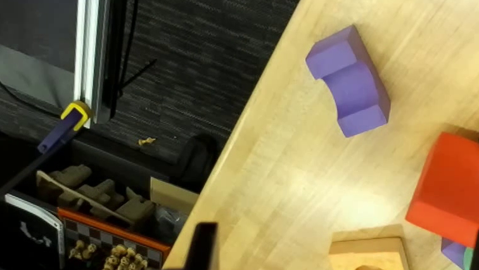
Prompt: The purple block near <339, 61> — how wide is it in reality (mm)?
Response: Around 40 millimeters, I'd say.

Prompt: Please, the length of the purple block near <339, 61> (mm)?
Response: close to 80 millimeters

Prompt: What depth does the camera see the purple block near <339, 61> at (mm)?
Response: Approximately 354 millimeters.

